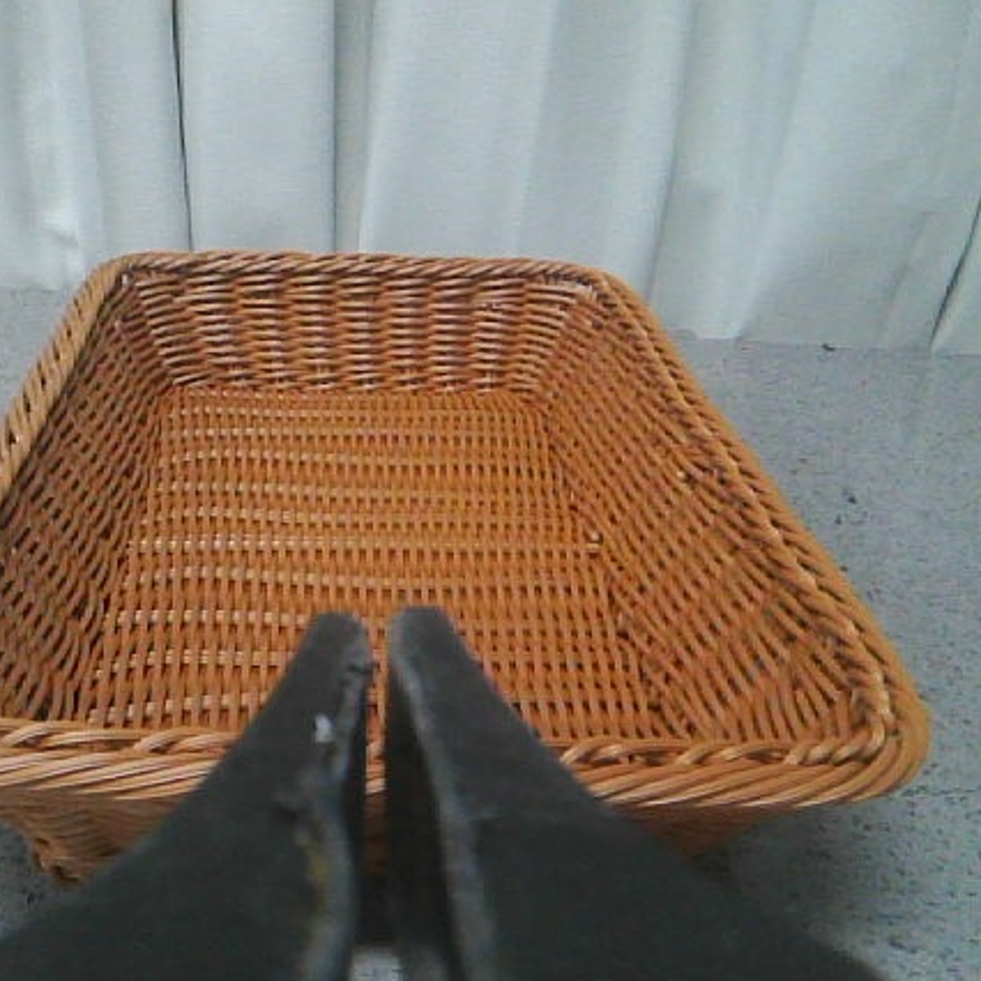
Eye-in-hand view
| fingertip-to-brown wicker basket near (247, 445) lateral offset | Left by 0.05 m. |
